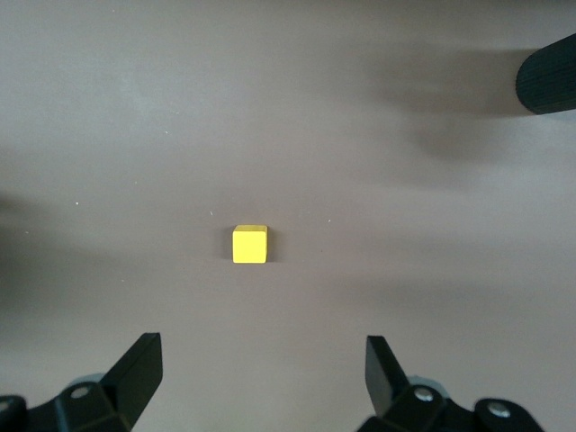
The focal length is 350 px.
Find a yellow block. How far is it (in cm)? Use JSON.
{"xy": [251, 243], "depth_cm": 52.2}
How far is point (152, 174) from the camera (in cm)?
55.6
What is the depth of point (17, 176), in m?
0.56
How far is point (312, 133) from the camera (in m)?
0.54
